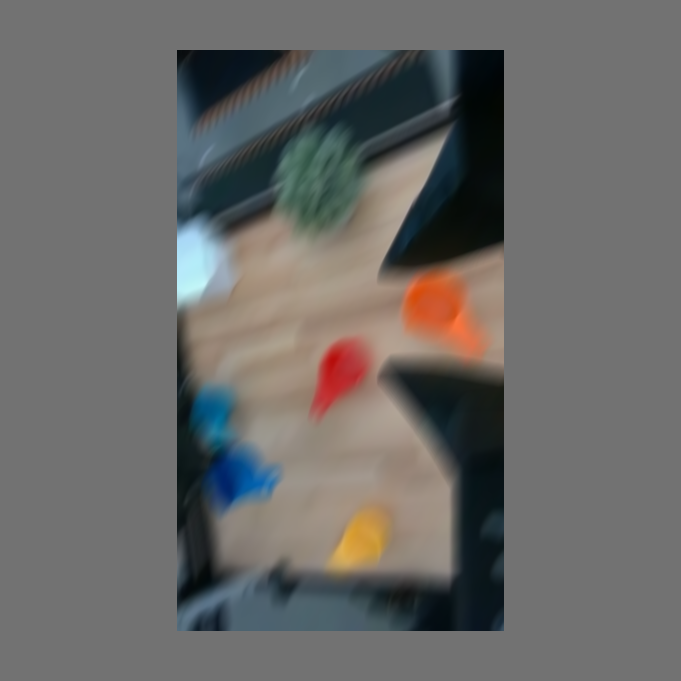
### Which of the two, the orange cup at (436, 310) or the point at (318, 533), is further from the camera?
The point at (318, 533)

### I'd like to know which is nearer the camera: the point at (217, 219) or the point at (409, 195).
The point at (409, 195)

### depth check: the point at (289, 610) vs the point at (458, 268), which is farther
The point at (289, 610)

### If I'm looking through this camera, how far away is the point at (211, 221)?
67.0 centimetres

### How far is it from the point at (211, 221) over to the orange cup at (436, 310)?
54.3 centimetres

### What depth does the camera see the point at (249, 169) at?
169.5 centimetres

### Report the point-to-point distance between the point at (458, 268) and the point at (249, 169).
167.6 centimetres

